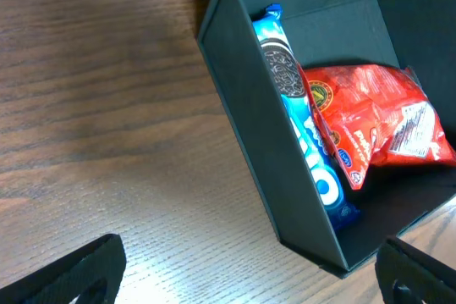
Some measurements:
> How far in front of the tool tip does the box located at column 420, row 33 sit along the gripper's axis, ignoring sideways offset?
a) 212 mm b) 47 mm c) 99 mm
a
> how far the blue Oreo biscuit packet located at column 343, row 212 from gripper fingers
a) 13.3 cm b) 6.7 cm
a
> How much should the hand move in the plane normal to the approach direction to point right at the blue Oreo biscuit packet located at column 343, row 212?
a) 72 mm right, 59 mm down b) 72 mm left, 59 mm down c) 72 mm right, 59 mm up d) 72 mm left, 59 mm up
a
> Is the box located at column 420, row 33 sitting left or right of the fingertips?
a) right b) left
a
